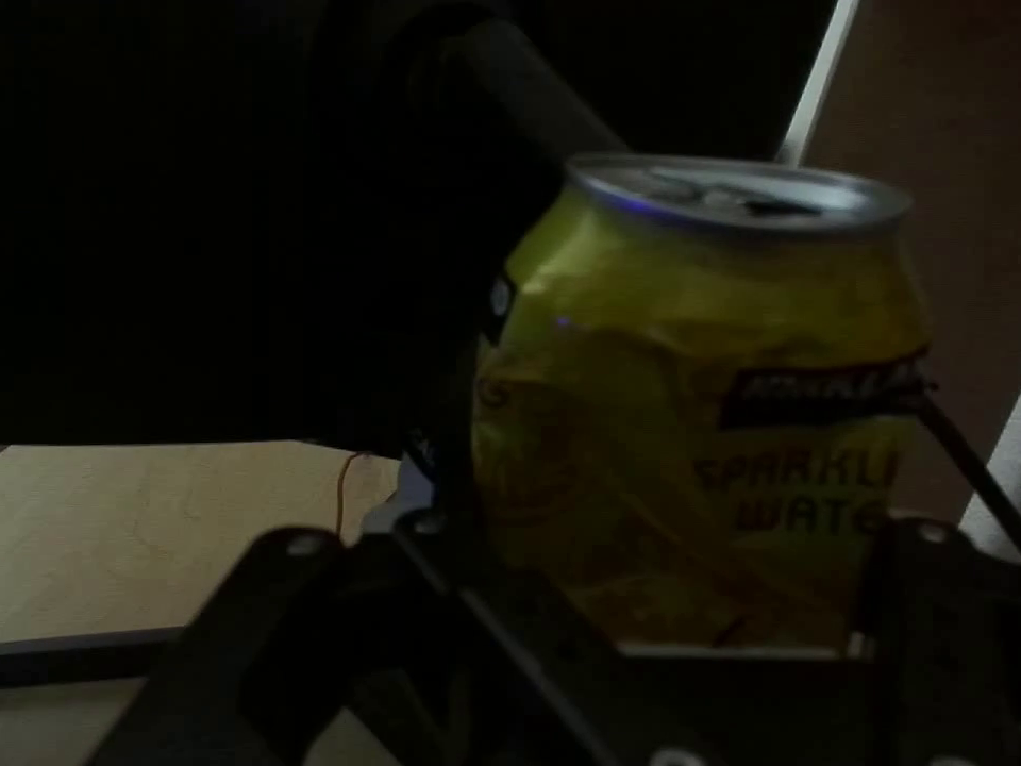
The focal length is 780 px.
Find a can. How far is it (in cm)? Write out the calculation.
Pixel: (705, 342)
Edge pixels: (475, 378), (911, 428)
Apparent span = sqrt((911 - 475)^2 + (428 - 378)^2) = 439 px
True span: about 6.7 cm
Depth = focal length * true span / apparent span = 780 * 6.7 / 439 = 11.9 cm
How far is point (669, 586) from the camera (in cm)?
13.4
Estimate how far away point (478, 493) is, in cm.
13.4
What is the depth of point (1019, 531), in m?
0.239
